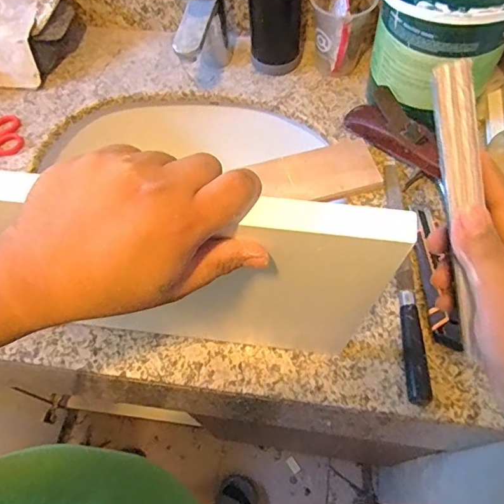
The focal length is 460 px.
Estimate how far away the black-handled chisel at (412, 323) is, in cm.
53.2
